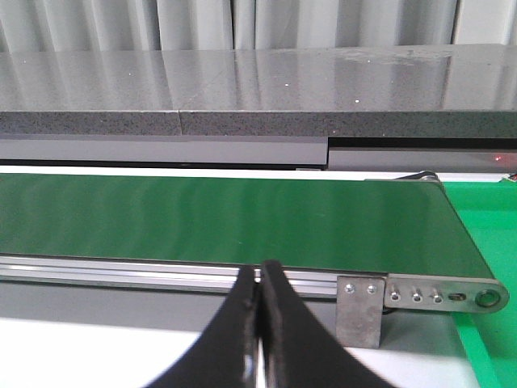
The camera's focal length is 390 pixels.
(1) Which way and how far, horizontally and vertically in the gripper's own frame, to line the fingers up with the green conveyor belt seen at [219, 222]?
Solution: left by 1.4 inches, then down by 3.4 inches
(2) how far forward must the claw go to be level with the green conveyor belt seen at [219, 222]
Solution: 9.0 inches
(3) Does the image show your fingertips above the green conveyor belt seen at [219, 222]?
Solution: no
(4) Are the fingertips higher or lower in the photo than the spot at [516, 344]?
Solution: higher
